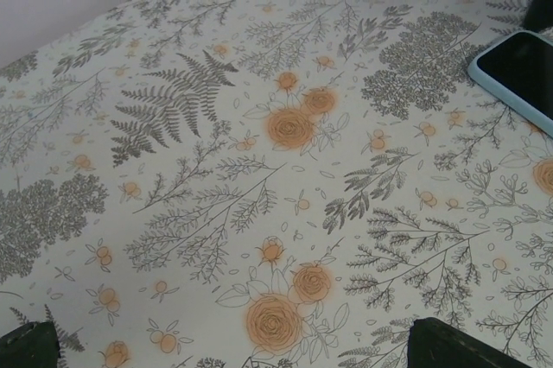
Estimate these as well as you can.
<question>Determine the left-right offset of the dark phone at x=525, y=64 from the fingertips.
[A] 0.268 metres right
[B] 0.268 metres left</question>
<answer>[A]</answer>
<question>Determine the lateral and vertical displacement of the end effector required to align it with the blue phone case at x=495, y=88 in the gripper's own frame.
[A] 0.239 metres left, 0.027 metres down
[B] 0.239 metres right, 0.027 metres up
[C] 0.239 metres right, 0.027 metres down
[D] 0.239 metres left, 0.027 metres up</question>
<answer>[B]</answer>
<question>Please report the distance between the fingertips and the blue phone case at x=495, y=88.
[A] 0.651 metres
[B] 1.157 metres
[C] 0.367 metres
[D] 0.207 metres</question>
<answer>[C]</answer>
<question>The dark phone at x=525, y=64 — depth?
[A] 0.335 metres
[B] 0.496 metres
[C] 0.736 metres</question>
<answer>[A]</answer>
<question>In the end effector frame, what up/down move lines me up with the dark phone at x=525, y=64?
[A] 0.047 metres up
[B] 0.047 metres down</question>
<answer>[A]</answer>
